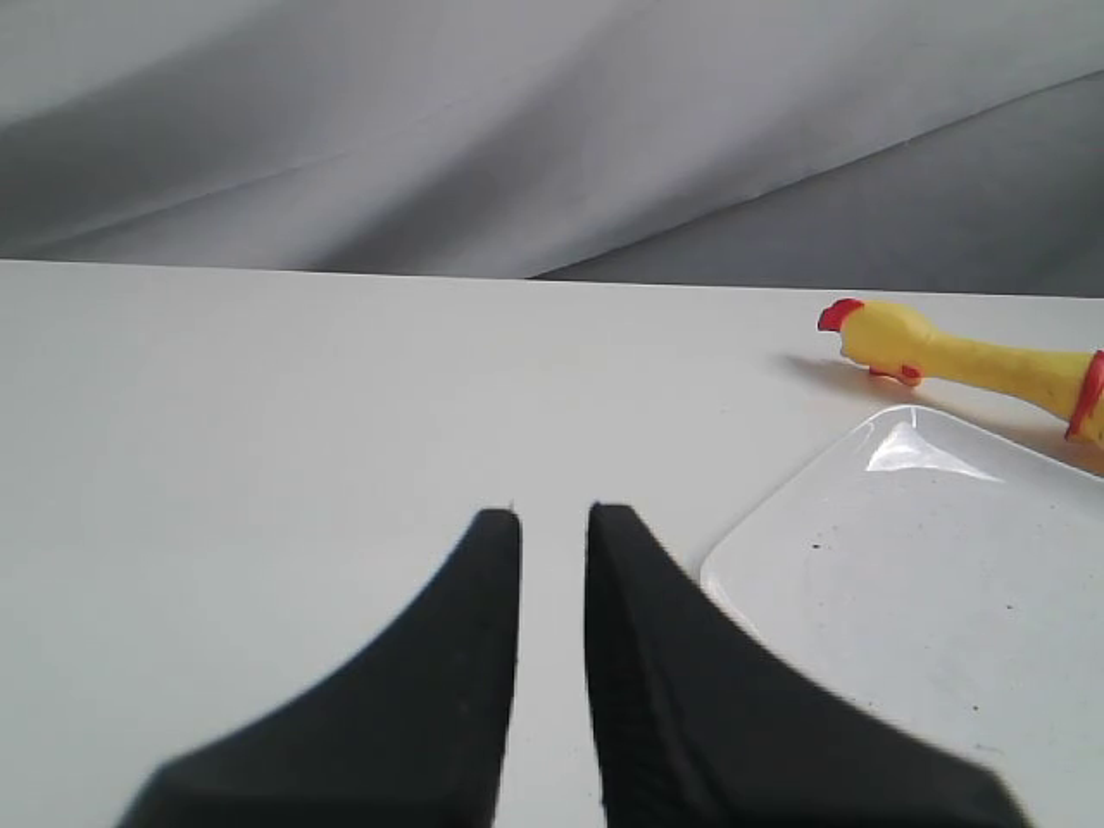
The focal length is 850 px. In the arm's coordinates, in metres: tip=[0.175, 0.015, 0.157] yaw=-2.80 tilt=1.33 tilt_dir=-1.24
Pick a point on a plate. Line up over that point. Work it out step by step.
Plate: pixel (915, 585)
Going straight down, the gripper lands: below the image
Error right in the image: about 0.172 m
Error up in the image: about 0.185 m
Image right, in the arm's axes = (cos(yaw), sin(yaw)) = (cos(-2.80), sin(-2.80)) = (-0.942, -0.335)
Image up, in the arm's axes = (-sin(yaw), cos(yaw)) = (0.335, -0.942)
Move = error right * image right + error up * image up = 0.172 * (-0.942, -0.335) + 0.185 * (0.335, -0.942) = (-0.100, -0.232) m
New position = tip + move = (0.175, 0.015) + (-0.100, -0.232) = (0.075, -0.217) m
Distance to move = sqrt((-0.100)^2 + (-0.232)^2) = 0.253 m
Lined up to begin with (within 0.02 m)? 0.253 >= 0.02, so no
